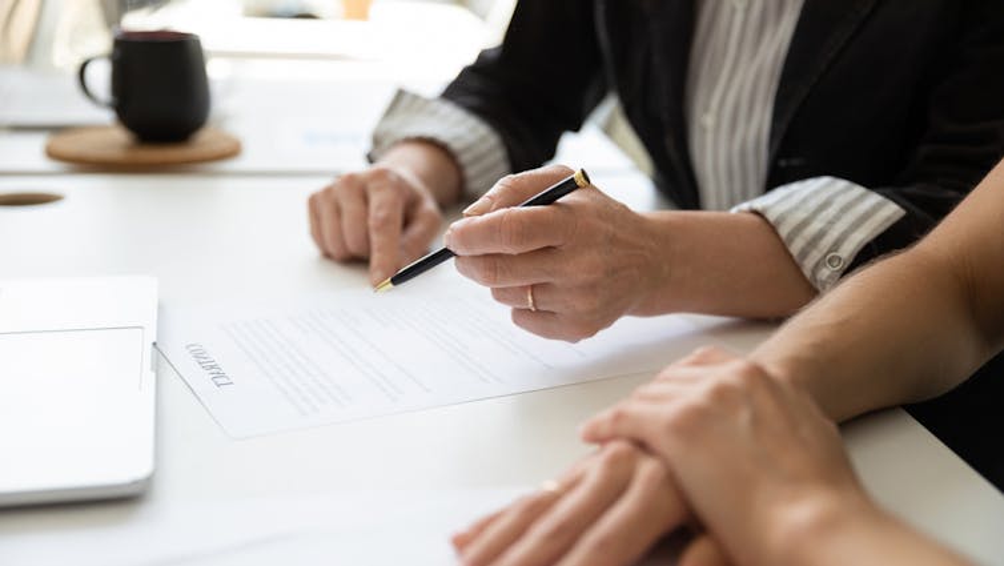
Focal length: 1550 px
### Depth of the wooden coaster at x=136, y=151 from the viewer? Use inches. Tell me briefly.
Roughly 46.2 inches.

### How far back from the lens is the black pen at x=446, y=255? Use inches. Tell me briefly.
About 32.3 inches.

### The white document at x=386, y=354 — depth? Use inches. Tell me briefly.
About 31.6 inches.

### The white document at x=386, y=354 to the black pen at x=446, y=255, how far? Use inches. Tell me briefly.
Estimated: 2.5 inches.

### please estimate depth for the black ceramic mug at x=156, y=84
Use inches. Tell me briefly.
It's about 46.3 inches away.

### I'd like the distance from the camera to point x=794, y=348. Use inches. Tell me briefly.
It's 28.8 inches away.

